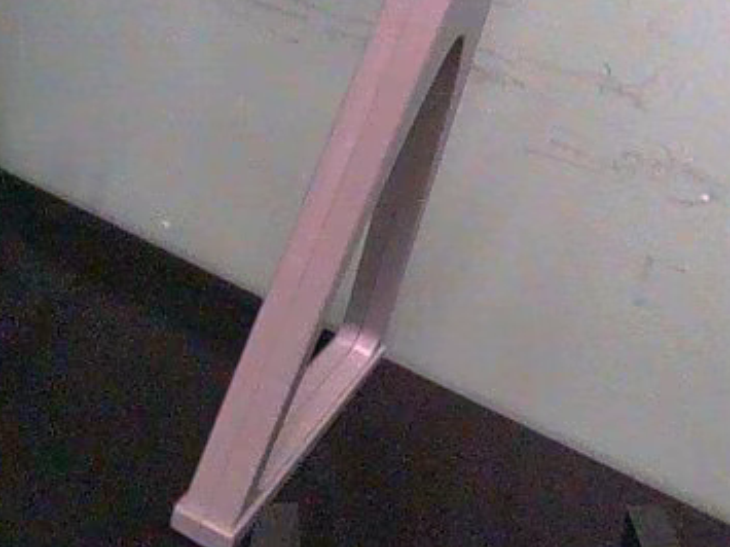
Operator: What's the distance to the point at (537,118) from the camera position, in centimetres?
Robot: Estimated at 38.0 cm.
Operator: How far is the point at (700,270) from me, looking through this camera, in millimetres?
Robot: 378 mm.
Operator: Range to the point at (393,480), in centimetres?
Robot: The depth is 36.1 cm.
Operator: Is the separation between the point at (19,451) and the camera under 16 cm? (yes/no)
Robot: no
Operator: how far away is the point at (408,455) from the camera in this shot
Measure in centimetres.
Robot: It's 37.9 cm away.
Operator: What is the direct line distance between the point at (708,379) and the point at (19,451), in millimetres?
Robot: It's about 312 mm.
